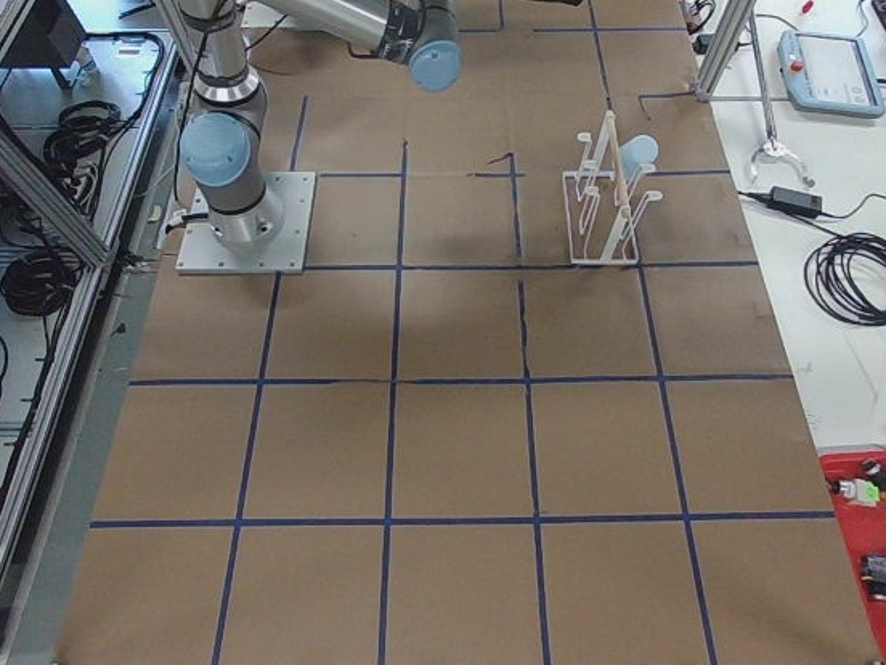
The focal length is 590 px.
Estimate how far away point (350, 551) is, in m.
0.93
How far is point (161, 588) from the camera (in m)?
0.90
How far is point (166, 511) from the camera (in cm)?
95.4
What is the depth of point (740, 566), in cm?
90.9
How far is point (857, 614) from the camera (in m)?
0.87
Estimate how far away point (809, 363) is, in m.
1.15
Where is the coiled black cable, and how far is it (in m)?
(859, 280), 1.235 m
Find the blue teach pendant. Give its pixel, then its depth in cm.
(820, 73), 152.0 cm
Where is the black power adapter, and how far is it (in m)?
(790, 198), 1.328 m
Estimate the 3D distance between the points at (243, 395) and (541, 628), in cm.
62.0
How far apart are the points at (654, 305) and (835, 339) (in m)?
0.39
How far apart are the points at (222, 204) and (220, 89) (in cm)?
20.4
